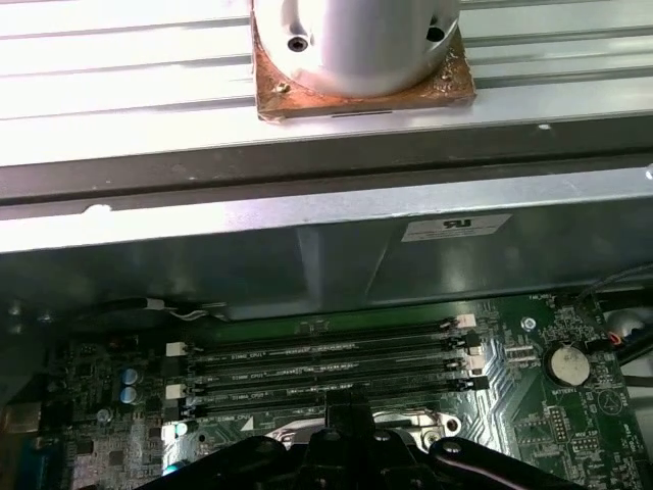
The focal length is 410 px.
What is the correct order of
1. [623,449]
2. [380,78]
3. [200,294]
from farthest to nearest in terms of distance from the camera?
[380,78] → [623,449] → [200,294]

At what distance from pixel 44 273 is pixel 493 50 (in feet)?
1.068

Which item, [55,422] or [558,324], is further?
[558,324]

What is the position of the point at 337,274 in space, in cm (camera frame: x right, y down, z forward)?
(0.5, 1.0, 15.8)

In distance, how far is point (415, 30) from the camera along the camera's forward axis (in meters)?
0.251

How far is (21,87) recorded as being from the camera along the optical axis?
29.8 cm

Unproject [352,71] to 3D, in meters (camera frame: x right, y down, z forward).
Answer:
(0.019, -0.118, 0.270)

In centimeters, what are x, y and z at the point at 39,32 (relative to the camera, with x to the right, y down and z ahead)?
(-22.6, -17.2, 31.7)

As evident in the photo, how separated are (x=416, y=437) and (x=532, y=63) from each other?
0.918 ft

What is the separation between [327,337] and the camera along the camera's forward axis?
0.714ft

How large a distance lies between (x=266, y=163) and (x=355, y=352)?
0.153 m

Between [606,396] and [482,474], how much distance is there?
6.22 inches

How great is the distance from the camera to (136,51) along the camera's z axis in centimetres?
31.1

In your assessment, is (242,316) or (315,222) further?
(242,316)

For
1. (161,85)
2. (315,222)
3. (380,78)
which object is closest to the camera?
(315,222)

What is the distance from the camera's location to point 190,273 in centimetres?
15.0

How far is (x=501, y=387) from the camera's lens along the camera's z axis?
0.692 feet

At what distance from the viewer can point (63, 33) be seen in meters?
0.317

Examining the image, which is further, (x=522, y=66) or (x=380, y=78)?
(x=522, y=66)

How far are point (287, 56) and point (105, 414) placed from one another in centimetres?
24.5

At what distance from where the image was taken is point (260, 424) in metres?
0.205

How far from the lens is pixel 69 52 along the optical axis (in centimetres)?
31.1

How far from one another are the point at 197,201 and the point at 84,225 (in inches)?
0.89
